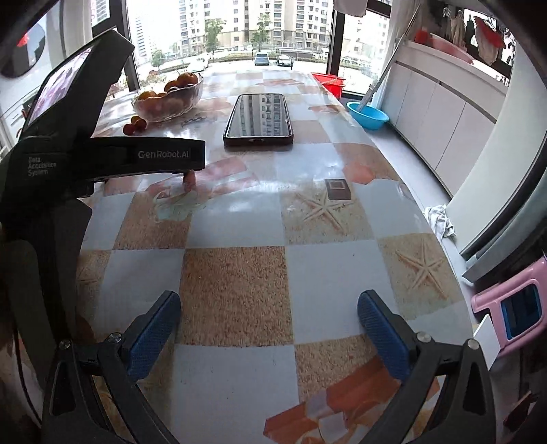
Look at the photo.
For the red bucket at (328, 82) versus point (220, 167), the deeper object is the red bucket at (328, 82).
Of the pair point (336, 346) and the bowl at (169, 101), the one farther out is the bowl at (169, 101).
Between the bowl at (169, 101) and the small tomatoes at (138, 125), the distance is 6.1 cm.
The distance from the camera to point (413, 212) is 15.0 cm.
